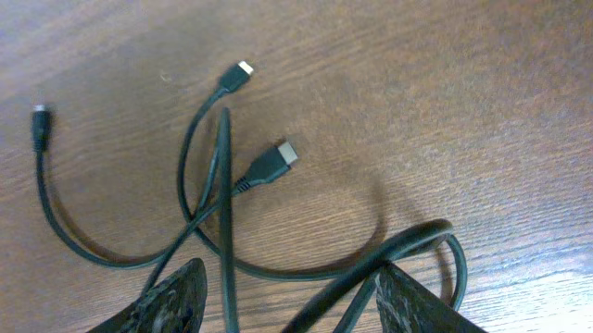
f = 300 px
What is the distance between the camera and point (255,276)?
0.22 meters

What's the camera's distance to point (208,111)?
0.25 meters

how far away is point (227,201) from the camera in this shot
0.23 meters

